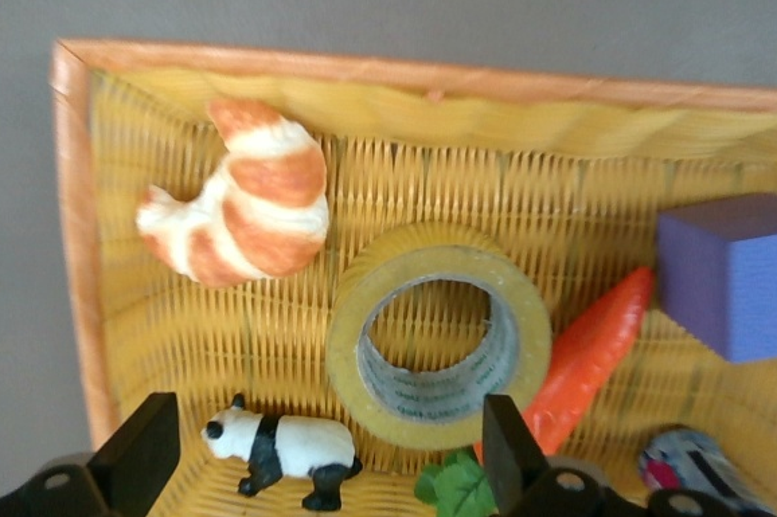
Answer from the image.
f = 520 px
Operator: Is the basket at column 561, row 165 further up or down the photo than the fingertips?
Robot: up
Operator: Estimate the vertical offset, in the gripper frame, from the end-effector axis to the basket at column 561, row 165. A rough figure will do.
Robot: up: 9cm
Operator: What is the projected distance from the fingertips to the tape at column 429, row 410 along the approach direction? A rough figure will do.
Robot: 11cm
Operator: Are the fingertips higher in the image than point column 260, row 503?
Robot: yes
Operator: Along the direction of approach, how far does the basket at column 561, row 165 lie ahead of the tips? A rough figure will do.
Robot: 13cm
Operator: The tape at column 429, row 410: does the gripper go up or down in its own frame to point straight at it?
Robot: down
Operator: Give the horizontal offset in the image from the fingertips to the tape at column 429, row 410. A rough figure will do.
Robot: right: 5cm
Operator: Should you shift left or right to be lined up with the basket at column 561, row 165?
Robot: right
